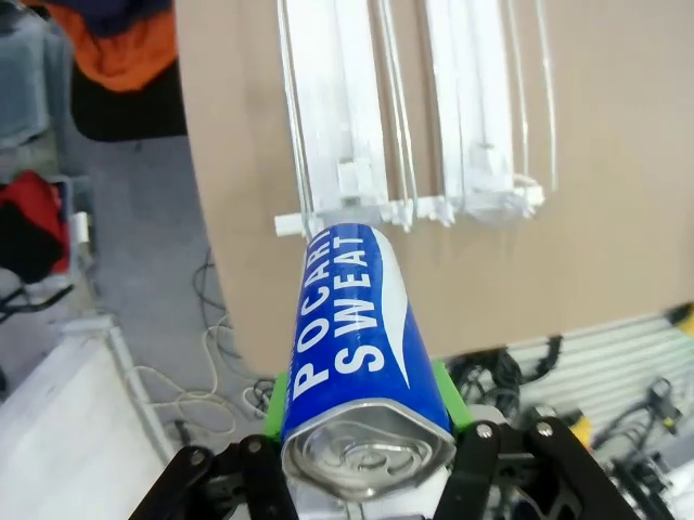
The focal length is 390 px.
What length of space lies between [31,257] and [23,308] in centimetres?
36.4

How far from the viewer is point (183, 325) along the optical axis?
4.541ft

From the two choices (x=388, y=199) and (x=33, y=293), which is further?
(x=33, y=293)

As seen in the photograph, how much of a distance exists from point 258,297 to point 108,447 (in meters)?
1.380

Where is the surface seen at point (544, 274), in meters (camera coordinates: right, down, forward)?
(0.207, 0.009, 0.379)

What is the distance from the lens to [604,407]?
25.02 inches

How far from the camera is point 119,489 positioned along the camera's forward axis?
1211 mm

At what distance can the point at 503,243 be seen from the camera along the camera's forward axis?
14.36 inches

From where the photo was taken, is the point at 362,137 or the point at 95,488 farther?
the point at 95,488

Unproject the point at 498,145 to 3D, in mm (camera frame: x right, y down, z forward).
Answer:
(133, -107, 321)

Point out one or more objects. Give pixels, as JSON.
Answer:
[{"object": "blue can", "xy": [357, 336]}]

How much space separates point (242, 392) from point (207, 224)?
1294 mm

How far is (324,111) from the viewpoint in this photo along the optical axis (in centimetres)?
30.6

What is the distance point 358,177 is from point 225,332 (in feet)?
3.964

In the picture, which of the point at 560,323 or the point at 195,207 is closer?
the point at 560,323

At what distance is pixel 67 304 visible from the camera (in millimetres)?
1342

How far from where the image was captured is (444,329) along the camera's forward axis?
1.308 feet

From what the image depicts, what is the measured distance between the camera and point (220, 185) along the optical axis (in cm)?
33.5
